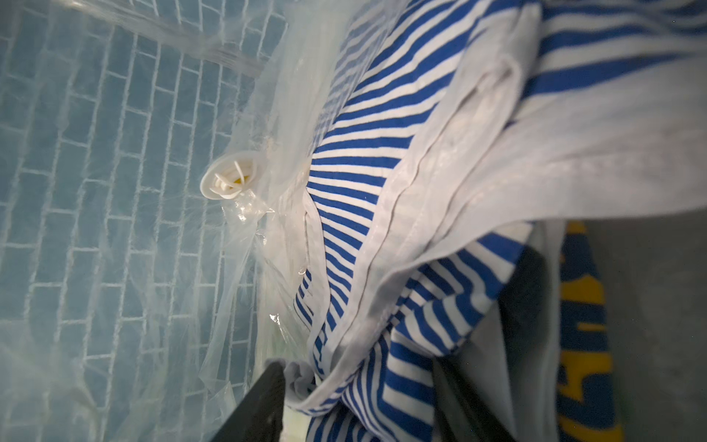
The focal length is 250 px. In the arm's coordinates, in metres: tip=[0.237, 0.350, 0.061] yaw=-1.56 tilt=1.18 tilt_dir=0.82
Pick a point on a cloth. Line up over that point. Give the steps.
Cloth: pixel (416, 137)
Where the gripper would land: (370, 366)
Error right in the picture ≈ 0.029 m
Error up in the picture ≈ 0.079 m
Picture right, in the arm's axes = (cos(yaw), sin(yaw)) = (cos(-1.56), sin(-1.56)) = (0.011, -1.000)
Picture up, in the arm's axes = (-sin(yaw), cos(yaw)) = (1.000, 0.011)
Move = error right * picture right + error up * picture up = 0.029 * (0.011, -1.000) + 0.079 * (1.000, 0.011) = (0.079, -0.028) m
Target = tip + move = (0.237, 0.350) + (0.079, -0.028) = (0.316, 0.322) m
Distance to move = sqrt(0.079^2 + (-0.028)^2) = 0.084 m
Lined up already (within 0.02 m)? 0.084 >= 0.02, so no
